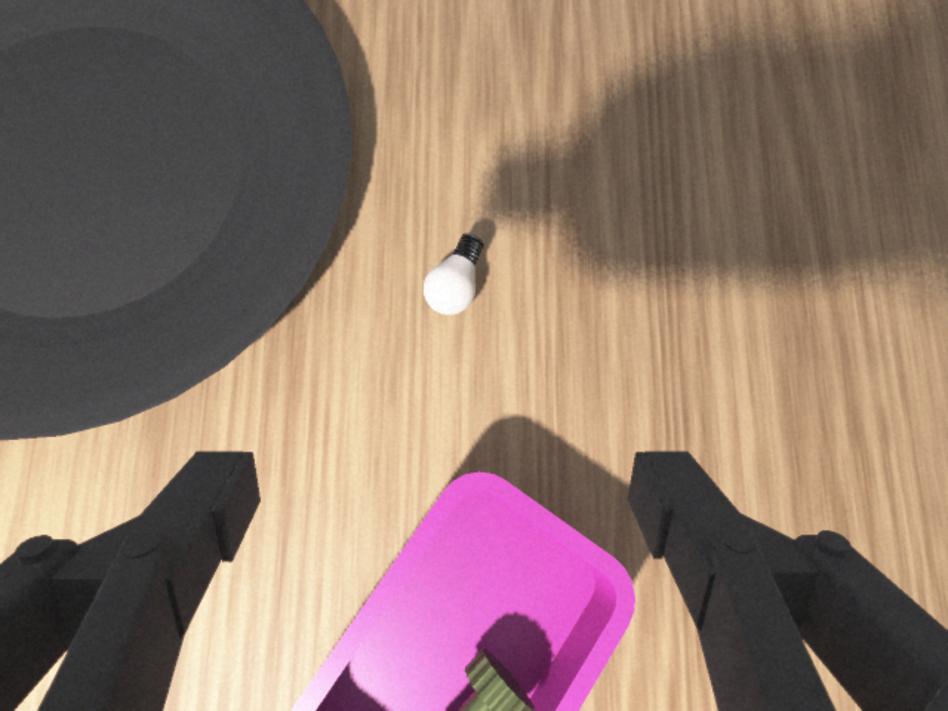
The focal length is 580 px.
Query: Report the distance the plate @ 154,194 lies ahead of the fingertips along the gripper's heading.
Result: 19.1 centimeters.
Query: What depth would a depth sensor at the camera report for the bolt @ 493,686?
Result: 21.2 centimeters.
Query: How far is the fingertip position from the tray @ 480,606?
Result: 15.0 centimeters.
